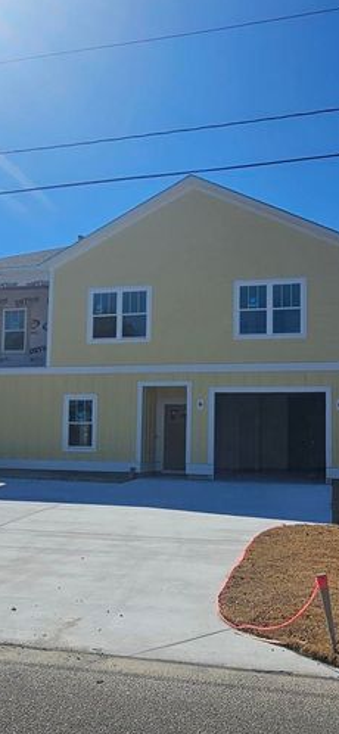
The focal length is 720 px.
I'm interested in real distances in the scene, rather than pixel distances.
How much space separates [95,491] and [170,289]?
21.6 feet

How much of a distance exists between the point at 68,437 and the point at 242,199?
7.91m

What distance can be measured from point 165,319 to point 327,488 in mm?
6379

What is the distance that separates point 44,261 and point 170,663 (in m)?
17.7

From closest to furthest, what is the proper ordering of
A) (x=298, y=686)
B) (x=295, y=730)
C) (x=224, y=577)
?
(x=295, y=730) < (x=298, y=686) < (x=224, y=577)

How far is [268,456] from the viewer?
911 inches

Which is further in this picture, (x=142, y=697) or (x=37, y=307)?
(x=37, y=307)

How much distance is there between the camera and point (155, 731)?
146 inches

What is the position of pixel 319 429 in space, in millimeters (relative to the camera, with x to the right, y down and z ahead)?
(4746, 2010, 22691)

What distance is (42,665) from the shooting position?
4839 millimetres

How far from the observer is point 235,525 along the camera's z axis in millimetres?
11700

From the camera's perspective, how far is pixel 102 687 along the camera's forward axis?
440 cm

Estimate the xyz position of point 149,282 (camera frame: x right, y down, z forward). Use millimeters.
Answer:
(-551, -2309, 19811)

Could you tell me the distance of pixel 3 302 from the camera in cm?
2230

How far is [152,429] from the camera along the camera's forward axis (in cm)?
1992

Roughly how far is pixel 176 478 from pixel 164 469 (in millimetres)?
1944

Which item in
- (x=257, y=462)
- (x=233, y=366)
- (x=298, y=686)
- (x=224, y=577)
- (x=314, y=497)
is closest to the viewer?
(x=298, y=686)

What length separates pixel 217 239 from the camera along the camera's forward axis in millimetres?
19437

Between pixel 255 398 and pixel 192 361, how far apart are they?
4.91 m

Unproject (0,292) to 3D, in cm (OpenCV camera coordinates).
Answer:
(-523, -228, 2221)

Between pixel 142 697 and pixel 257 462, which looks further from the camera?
pixel 257 462

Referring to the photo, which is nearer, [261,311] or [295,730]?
[295,730]

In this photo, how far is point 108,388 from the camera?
19.4m
